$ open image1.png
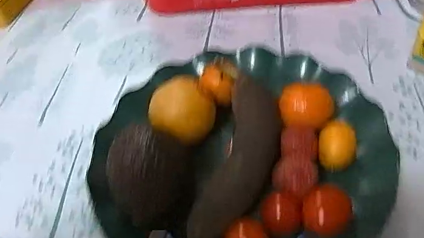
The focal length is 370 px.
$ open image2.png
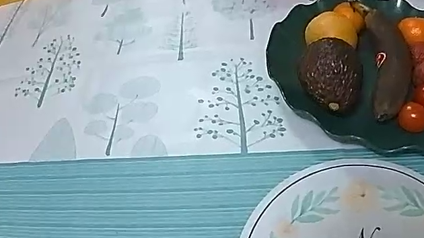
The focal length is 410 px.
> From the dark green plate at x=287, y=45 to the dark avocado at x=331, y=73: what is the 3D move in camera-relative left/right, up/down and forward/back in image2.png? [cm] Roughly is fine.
3 centimeters to the right / 5 centimeters down / 7 centimeters back
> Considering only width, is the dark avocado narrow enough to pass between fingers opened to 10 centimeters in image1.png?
Yes
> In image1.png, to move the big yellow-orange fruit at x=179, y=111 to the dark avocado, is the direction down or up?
Down
